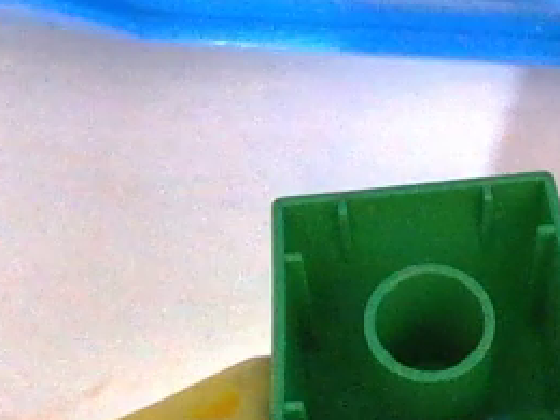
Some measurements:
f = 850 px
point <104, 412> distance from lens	14.1 cm
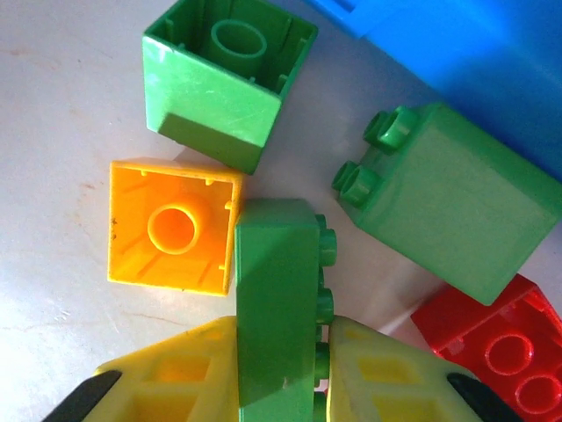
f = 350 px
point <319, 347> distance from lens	8.5 cm
